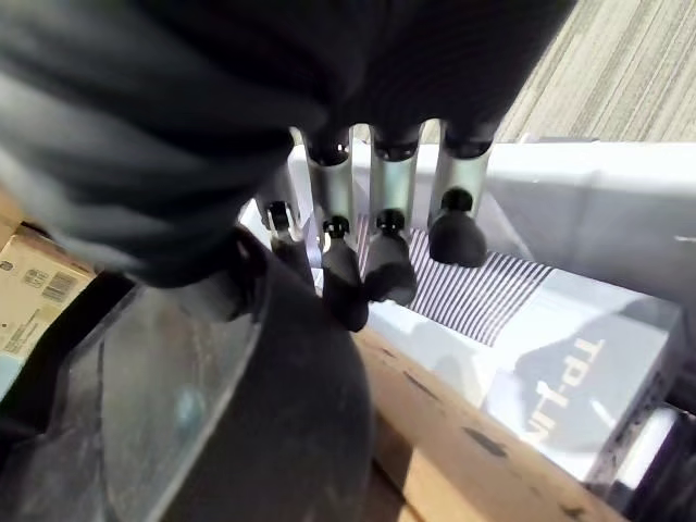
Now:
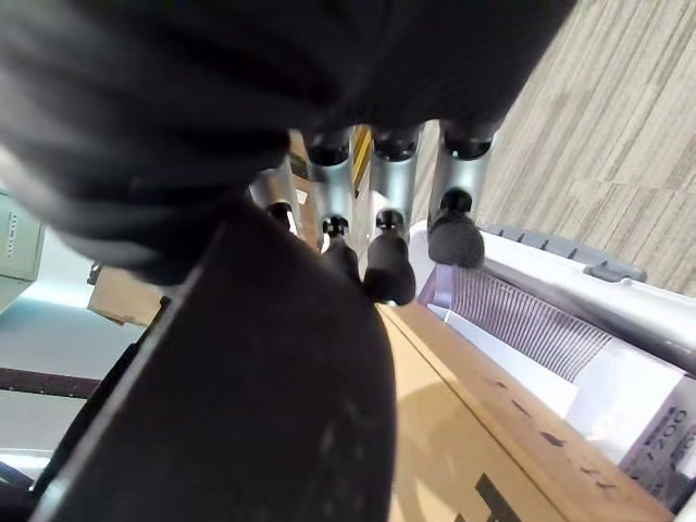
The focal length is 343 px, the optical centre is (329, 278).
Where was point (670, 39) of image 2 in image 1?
hidden
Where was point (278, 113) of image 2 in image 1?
on the gripper
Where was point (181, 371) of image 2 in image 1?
on the gripper
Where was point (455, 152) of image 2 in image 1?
on the gripper
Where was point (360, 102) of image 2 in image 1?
on the gripper
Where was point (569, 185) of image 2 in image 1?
hidden
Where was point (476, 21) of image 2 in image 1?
on the gripper
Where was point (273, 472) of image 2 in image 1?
on the gripper
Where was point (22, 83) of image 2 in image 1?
on the gripper
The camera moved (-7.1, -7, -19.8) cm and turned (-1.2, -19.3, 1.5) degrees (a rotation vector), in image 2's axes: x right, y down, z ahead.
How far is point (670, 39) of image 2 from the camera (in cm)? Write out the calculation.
Same point in image 1: hidden, so can't triangulate
Depth by eye: about 72.2 cm
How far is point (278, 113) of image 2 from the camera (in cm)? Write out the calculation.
Same point in image 1: it moves with the camera, so can't triangulate
Depth by eye: about 5.8 cm
